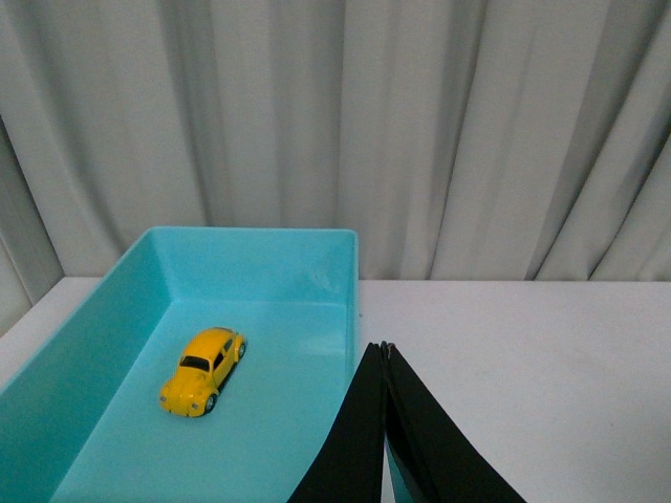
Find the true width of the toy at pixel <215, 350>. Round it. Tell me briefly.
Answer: Looks like 0.05 m.
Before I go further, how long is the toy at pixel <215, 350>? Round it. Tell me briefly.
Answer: 0.09 m, roughly.
